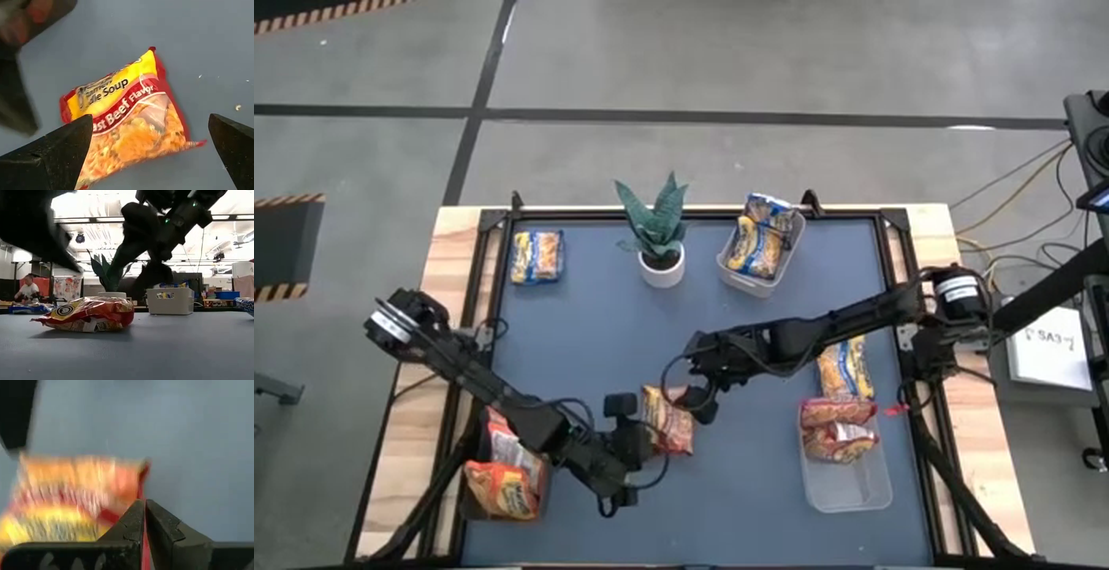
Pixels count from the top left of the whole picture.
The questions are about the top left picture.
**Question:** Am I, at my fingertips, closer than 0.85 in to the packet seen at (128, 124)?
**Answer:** No

